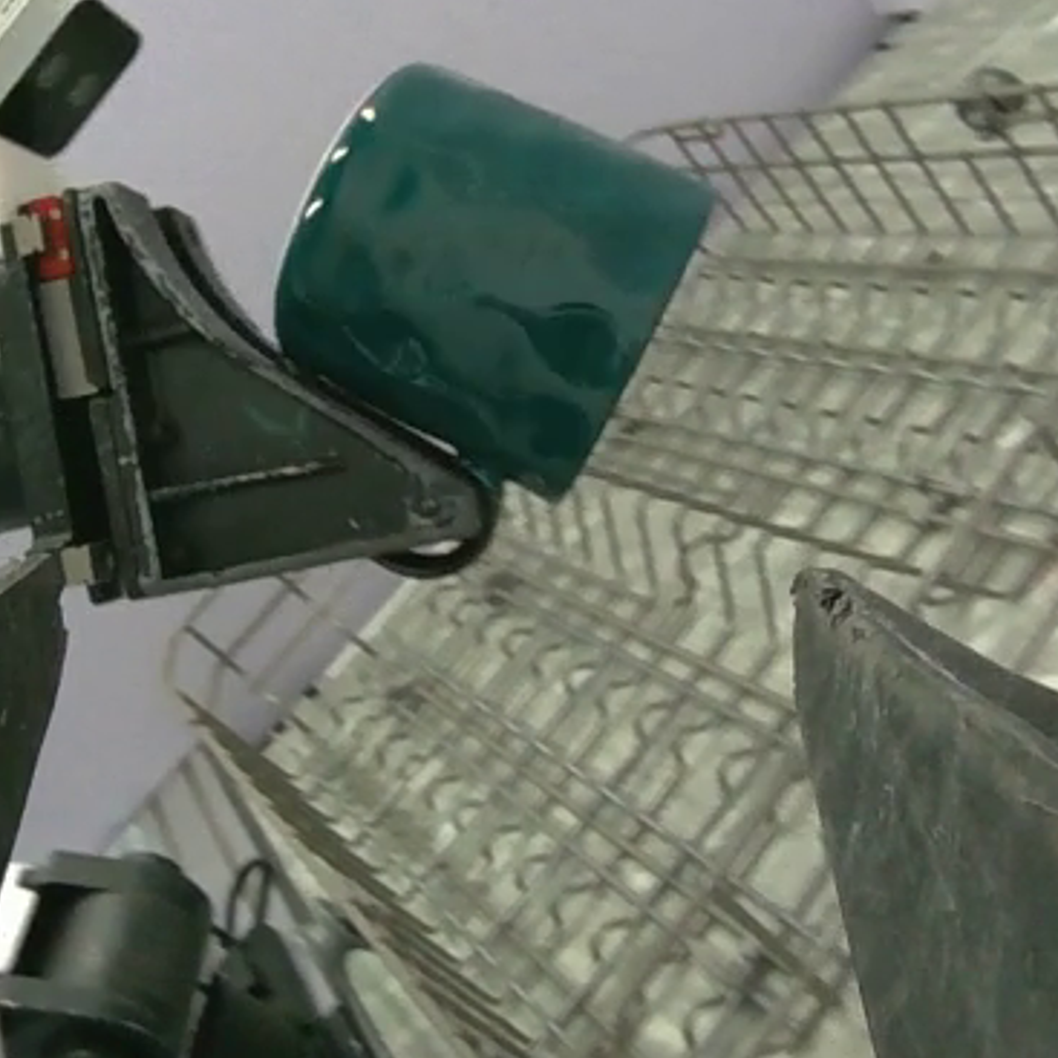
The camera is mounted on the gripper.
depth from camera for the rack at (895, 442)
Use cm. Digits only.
58.0
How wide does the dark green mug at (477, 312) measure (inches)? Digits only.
3.2
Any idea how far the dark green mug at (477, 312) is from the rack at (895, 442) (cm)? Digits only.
36.0
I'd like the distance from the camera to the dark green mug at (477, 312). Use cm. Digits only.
28.0
